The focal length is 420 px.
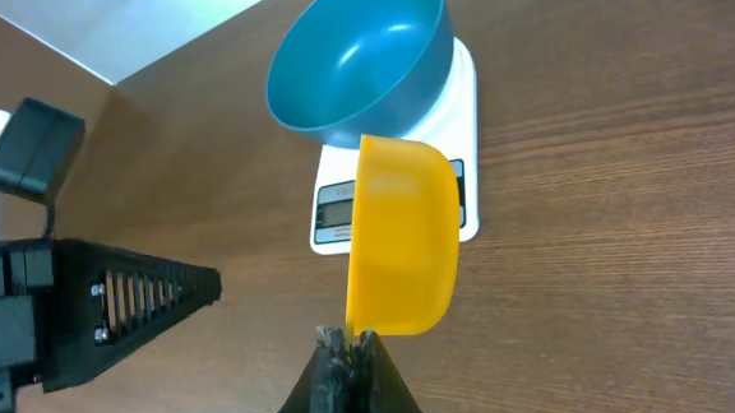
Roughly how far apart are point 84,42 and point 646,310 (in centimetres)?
104.9

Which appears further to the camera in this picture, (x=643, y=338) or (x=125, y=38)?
(x=125, y=38)

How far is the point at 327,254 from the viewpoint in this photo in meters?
0.366

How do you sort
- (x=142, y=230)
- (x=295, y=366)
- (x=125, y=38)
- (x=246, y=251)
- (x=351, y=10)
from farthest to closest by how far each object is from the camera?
1. (x=125, y=38)
2. (x=142, y=230)
3. (x=246, y=251)
4. (x=351, y=10)
5. (x=295, y=366)

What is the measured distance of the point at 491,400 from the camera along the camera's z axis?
259 mm

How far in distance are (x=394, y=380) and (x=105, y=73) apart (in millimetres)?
1105

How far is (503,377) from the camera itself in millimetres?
261

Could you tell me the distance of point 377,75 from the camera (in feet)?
1.264

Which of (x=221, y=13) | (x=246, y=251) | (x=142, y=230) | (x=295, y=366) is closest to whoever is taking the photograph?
(x=295, y=366)

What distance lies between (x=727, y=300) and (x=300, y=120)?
12.24 inches

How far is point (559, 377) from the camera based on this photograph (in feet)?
0.805

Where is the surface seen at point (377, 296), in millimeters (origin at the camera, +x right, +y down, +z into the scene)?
(2, 22, 101)

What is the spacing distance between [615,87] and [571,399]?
0.215m

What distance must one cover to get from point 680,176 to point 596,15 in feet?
0.517

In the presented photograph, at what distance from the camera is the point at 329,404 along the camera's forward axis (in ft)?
0.203

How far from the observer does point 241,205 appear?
1.584 ft

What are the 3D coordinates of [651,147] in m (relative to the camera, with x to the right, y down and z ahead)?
(0.184, -0.039, 0.271)

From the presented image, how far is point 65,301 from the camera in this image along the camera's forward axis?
0.588 feet

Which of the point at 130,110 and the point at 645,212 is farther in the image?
the point at 130,110

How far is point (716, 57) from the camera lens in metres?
0.272

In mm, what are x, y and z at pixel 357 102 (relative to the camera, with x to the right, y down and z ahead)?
(-9, -97, 386)

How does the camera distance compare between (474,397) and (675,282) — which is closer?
(675,282)

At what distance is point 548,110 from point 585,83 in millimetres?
32
